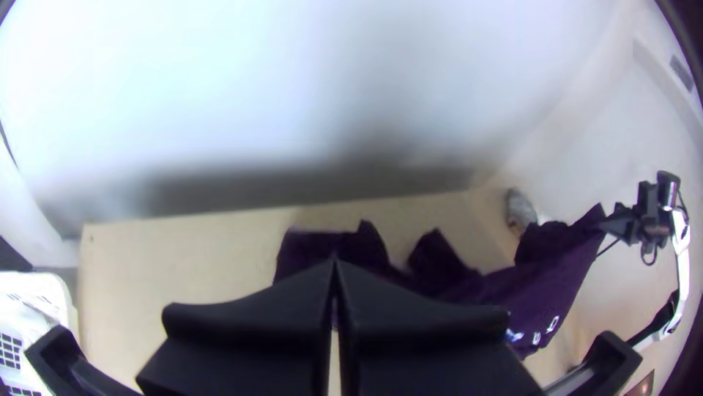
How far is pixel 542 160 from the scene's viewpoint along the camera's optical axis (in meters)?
0.88

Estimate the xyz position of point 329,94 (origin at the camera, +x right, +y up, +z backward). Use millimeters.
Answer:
(-8, 220, -480)

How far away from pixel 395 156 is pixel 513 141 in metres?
0.65

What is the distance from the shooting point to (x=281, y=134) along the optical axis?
20.95 inches

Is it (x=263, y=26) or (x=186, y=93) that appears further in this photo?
(x=186, y=93)

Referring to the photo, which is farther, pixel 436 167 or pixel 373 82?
pixel 436 167

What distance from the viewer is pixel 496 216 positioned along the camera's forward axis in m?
0.60

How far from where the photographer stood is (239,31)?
0.32 m

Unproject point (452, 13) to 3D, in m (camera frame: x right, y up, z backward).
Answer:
(0.238, 0.378, -0.357)

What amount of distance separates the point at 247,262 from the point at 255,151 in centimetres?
30.2

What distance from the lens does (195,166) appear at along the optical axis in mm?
522

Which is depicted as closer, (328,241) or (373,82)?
(328,241)

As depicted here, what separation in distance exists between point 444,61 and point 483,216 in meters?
0.39

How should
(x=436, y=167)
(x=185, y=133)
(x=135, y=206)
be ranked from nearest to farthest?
(x=185, y=133)
(x=135, y=206)
(x=436, y=167)

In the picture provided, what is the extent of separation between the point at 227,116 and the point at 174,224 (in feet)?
0.79

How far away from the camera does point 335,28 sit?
361mm

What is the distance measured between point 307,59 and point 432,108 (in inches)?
14.14

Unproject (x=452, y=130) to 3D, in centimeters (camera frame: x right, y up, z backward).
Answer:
(36.4, 22.4, -69.5)

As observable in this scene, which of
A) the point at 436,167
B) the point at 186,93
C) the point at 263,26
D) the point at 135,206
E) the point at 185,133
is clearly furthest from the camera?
the point at 436,167

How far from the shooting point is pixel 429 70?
18.81 inches

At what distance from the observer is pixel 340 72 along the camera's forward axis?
1.451 ft

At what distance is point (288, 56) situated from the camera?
0.39 metres

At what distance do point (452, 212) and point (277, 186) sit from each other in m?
0.45
